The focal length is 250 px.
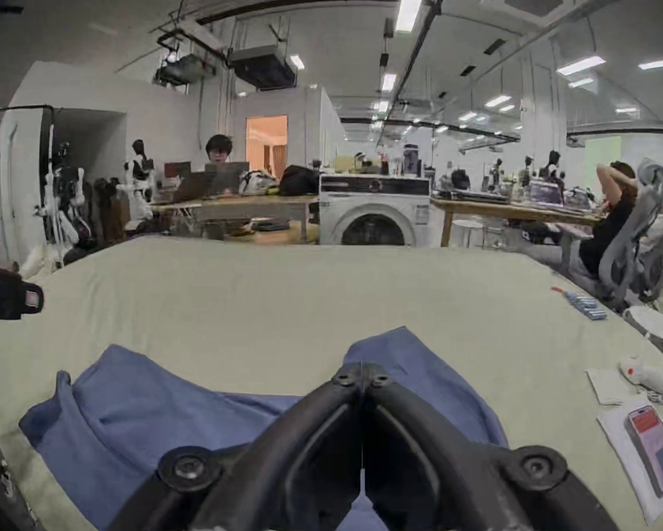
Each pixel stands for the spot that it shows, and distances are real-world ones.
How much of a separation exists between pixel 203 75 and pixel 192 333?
648.4cm

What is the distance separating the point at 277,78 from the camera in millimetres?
4596

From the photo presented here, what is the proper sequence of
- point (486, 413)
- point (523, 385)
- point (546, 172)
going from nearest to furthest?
point (486, 413)
point (523, 385)
point (546, 172)

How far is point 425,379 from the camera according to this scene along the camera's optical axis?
11.80 inches

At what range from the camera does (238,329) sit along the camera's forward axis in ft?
1.50

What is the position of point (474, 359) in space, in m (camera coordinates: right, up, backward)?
(0.229, -0.157, -0.347)

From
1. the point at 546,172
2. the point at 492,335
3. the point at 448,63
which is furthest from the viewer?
the point at 448,63

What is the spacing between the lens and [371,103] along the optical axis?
707.2 centimetres

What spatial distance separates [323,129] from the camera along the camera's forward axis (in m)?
5.87

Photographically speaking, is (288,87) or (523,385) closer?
(523,385)

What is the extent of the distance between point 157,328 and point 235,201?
92.9 centimetres

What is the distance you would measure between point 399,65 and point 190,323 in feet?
29.41

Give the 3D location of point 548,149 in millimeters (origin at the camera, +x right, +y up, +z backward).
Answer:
(5186, 2802, -4076)

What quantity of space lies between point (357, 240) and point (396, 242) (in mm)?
218

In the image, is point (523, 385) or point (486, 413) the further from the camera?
point (523, 385)

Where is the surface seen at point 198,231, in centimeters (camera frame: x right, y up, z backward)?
(-92.8, 22.3, -159.5)

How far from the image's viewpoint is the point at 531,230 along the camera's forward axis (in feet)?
10.20

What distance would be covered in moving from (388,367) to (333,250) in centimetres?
66.4

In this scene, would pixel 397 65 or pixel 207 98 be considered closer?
pixel 207 98

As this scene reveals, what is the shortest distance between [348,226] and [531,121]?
6381mm

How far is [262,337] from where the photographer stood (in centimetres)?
43.5

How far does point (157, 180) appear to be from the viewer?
4.23 metres

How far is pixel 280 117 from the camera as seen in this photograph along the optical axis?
5.54 meters
